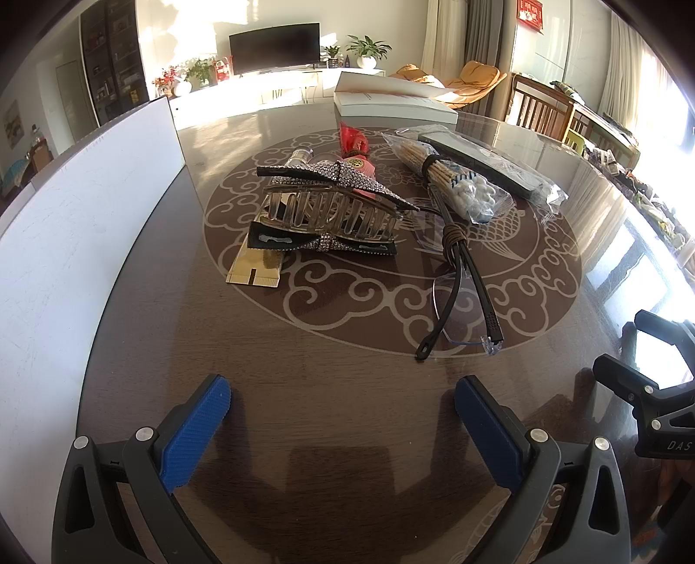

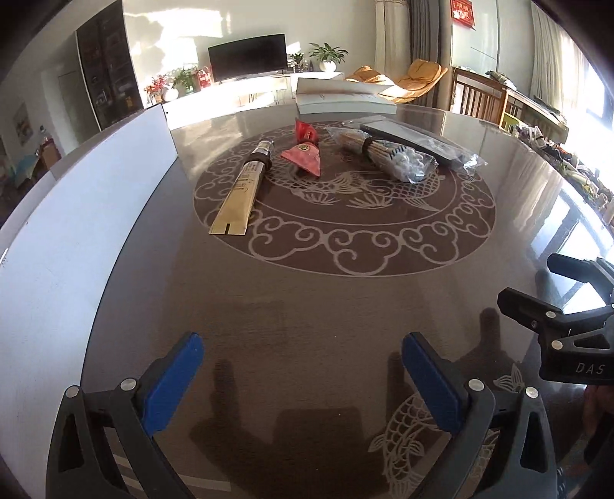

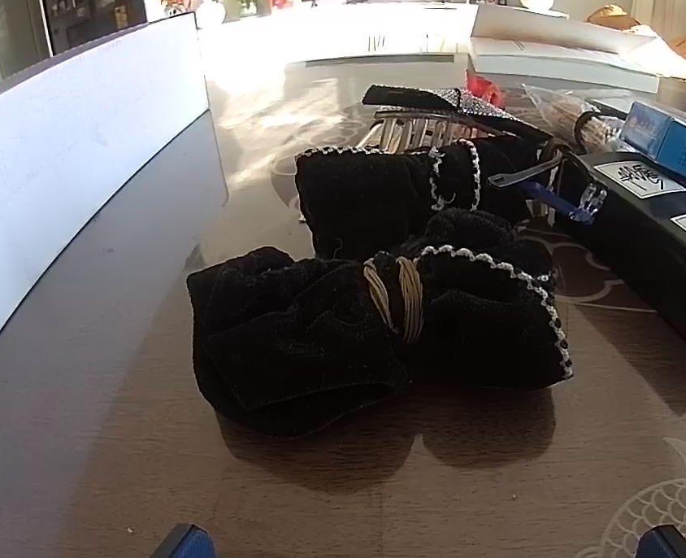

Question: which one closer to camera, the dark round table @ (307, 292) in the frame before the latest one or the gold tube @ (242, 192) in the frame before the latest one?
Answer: the dark round table

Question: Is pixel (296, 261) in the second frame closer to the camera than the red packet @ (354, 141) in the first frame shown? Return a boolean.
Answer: true

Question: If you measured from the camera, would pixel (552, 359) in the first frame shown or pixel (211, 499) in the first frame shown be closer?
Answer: pixel (211, 499) in the first frame shown

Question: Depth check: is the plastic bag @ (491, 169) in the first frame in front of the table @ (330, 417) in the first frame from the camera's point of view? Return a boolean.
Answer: false

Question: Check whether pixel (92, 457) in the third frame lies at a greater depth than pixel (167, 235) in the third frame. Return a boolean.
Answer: false

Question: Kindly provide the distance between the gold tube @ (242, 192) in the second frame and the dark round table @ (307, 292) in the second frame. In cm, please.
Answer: 11.4 cm

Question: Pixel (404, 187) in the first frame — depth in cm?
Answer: 21.4 cm

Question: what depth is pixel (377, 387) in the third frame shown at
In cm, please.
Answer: 13.0 cm

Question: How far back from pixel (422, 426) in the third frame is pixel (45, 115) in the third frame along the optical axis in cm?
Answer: 10.6 cm

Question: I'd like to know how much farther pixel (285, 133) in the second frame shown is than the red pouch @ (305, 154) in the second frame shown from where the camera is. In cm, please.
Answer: 10.5 cm

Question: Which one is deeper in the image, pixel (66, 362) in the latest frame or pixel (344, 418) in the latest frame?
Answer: pixel (66, 362) in the latest frame

